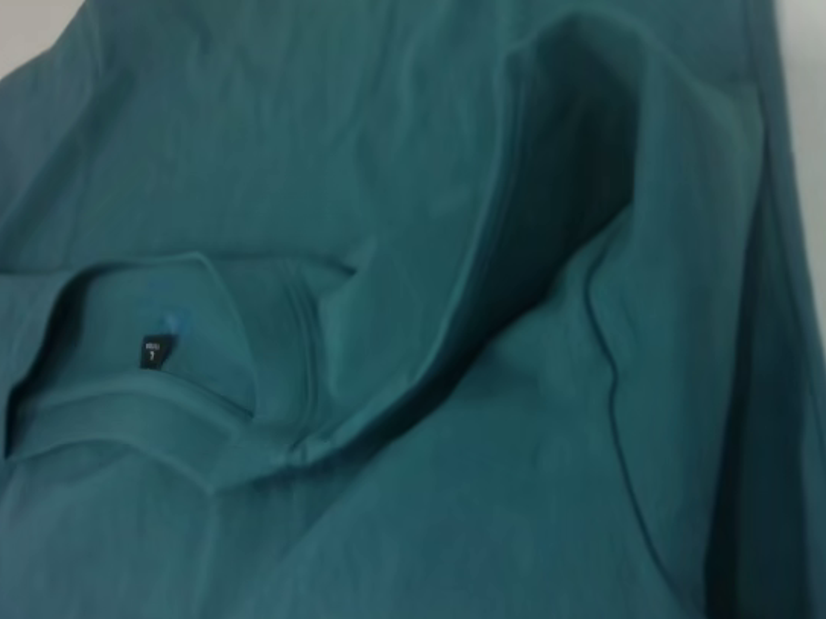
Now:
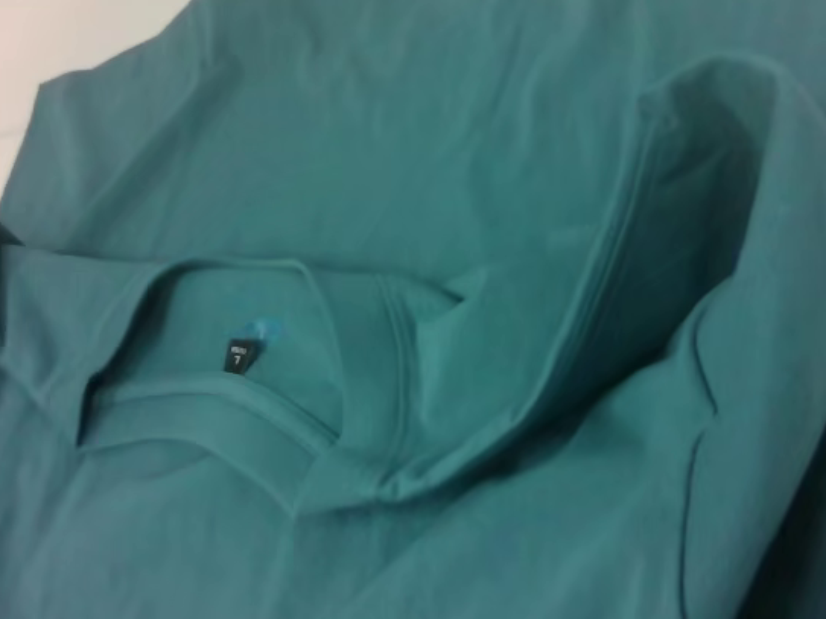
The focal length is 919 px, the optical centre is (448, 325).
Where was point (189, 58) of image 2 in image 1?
[83, 68]
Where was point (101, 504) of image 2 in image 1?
[33, 509]
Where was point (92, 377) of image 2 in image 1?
[13, 389]
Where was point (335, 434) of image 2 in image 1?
[249, 413]
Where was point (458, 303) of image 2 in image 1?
[352, 275]
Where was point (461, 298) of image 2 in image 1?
[354, 271]
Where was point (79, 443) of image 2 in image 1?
[7, 454]
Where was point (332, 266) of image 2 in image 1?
[235, 255]
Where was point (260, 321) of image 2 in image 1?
[170, 316]
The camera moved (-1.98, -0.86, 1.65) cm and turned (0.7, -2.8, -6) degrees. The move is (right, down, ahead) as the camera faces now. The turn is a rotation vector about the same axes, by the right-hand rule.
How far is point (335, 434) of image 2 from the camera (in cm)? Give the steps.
In image 1: (249, 413)
Lens distortion: small
Without the rotation = (249, 413) rotated by (-0.7, 2.8, 6) degrees = (287, 405)
Shift in x = 287 − 335 = -48 px
Pixels from centre = 287 − 448 = -161 px
Depth = (focal length × move right − pixels from centre × move ahead) ÷ shift = (919 × (-1.98) − (-161) × 1.65) ÷ (-48) = (-1819.62 − (-265.65)) ÷ (-48) = -1553.97 ÷ (-48) = 32.4 cm
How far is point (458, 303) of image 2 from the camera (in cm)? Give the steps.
In image 1: (352, 275)
Lens distortion: small
Without the rotation = (352, 275) rotated by (-0.7, 2.8, 6) degrees = (402, 279)
Shift in x = 402 − 458 = -56 px
Pixels from centre = 402 − 448 = -46 px
Depth = (focal length × move right − pixels from centre × move ahead) ÷ shift = (919 × (-1.98) − (-46) × 1.65) ÷ (-56) = (-1819.62 − (-75.9)) ÷ (-56) = -1743.72 ÷ (-56) = 31.1 cm
